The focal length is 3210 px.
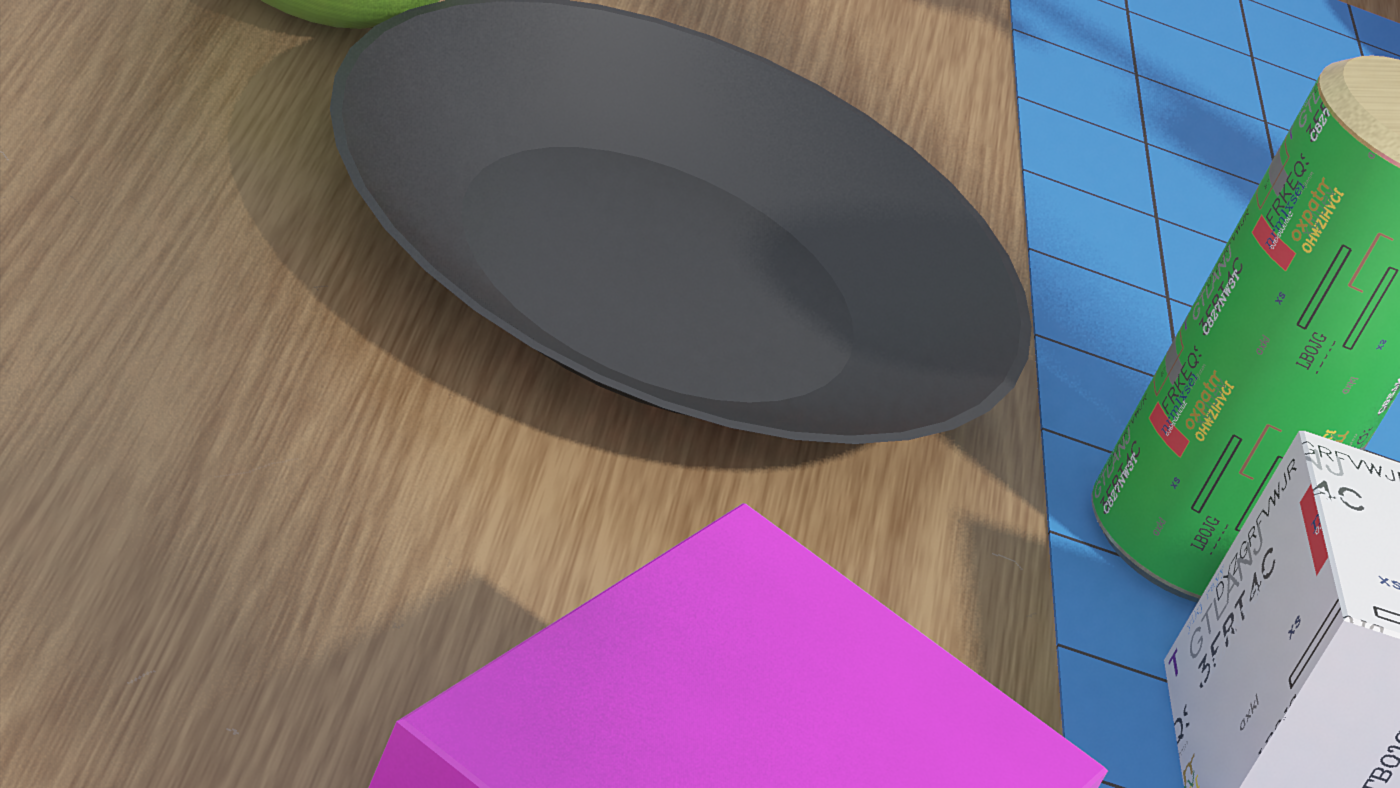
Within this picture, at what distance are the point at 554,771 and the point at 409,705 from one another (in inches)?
3.73

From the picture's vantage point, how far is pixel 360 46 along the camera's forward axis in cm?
81.0

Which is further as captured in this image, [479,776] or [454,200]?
[454,200]

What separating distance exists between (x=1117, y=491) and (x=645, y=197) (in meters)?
0.150

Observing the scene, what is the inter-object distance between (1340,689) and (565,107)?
0.933 ft

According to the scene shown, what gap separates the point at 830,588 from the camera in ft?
2.101

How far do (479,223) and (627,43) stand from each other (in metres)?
0.094

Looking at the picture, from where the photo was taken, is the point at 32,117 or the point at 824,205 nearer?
the point at 32,117

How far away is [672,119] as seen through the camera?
0.871m

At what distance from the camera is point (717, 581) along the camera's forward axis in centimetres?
62.8

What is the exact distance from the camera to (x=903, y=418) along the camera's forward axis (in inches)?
30.47

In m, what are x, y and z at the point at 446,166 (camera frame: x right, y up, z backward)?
(-0.064, 0.058, -0.814)

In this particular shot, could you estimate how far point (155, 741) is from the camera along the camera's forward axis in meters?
0.618

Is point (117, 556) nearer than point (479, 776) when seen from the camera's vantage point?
No

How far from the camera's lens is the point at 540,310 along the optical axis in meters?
0.782

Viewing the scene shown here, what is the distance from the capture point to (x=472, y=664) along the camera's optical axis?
0.671 metres

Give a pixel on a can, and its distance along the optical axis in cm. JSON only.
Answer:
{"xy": [1271, 338], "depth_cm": 74.8}

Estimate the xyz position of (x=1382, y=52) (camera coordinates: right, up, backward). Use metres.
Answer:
(0.238, 0.119, -1.117)
